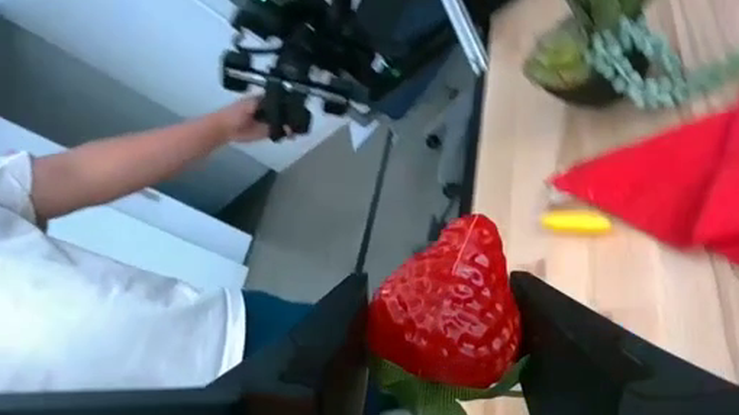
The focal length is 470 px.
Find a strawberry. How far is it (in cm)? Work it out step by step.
Pixel: (444, 314)
Edges: (373, 301), (513, 301)
Size in pixels = 513 - 373 = 140 px
Physical size: about 2.7 cm
Distance = focal length * physical size / size in pixels = 470 * 2.7 / 140 = 9.1 cm
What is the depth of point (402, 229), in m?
2.26
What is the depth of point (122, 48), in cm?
311.0
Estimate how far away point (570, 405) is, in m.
0.07
